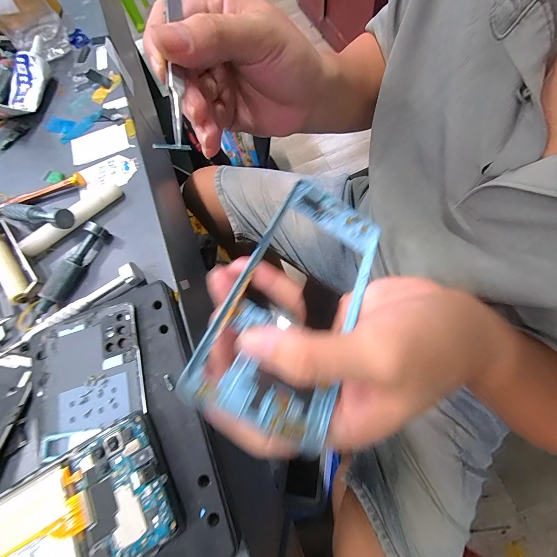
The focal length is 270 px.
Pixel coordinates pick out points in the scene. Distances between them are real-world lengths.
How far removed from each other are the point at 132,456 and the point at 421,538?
344mm

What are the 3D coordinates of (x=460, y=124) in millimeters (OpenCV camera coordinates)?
(148, -126, 220)

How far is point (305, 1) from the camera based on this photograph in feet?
4.633

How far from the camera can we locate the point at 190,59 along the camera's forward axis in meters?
0.150

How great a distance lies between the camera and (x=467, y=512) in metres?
0.329

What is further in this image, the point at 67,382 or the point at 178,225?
the point at 178,225

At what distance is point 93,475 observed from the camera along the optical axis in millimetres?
161

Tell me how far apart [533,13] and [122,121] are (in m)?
0.345

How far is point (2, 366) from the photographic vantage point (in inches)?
8.34

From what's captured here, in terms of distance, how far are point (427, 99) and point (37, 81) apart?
424 mm

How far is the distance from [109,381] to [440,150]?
33.2cm

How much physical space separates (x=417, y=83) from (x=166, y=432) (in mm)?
356

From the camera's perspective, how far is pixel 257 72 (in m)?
0.184

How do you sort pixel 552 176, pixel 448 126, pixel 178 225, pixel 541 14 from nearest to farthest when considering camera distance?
pixel 541 14, pixel 552 176, pixel 448 126, pixel 178 225

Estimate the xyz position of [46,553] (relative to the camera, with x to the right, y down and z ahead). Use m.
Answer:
(-0.128, 0.152, 0.150)

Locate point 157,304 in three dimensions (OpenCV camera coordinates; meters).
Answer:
(-0.092, 0.020, 0.207)

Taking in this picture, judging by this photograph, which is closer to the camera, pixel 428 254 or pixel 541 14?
pixel 541 14

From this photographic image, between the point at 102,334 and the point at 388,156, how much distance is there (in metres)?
0.329

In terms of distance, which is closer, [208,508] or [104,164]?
[208,508]

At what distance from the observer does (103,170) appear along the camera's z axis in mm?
277

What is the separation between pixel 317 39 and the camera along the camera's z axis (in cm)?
138.9

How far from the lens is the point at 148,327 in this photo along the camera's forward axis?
20.0 cm

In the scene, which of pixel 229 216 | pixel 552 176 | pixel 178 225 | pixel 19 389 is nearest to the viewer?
pixel 552 176
